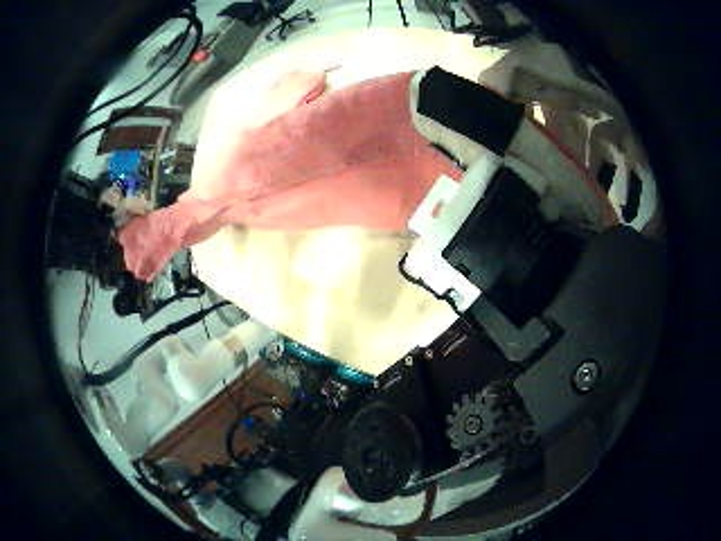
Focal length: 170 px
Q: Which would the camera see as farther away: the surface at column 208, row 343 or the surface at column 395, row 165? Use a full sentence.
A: Given the surface at column 208, row 343 and the surface at column 395, row 165, the farther one from the lens is the surface at column 208, row 343.
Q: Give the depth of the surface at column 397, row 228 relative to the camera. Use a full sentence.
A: The distance from the camera to the surface at column 397, row 228 comes out to 23.4 cm.
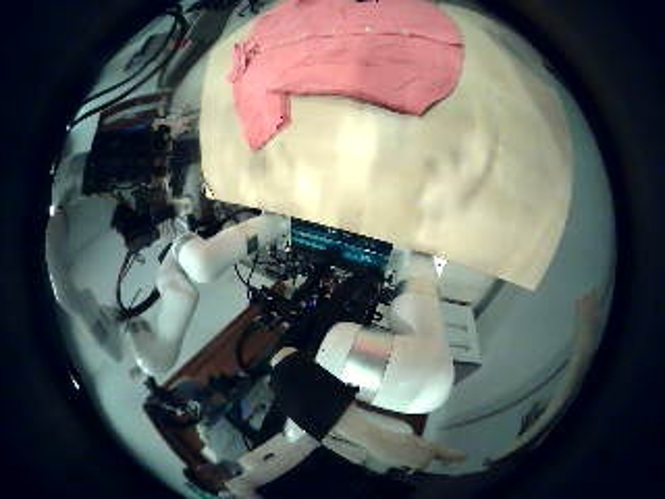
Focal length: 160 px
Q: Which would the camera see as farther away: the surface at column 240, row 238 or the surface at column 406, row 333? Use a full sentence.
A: Given the surface at column 240, row 238 and the surface at column 406, row 333, the farther one from the lens is the surface at column 240, row 238.
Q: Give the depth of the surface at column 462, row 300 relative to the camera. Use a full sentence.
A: The distance from the camera to the surface at column 462, row 300 comes out to 89.1 cm.
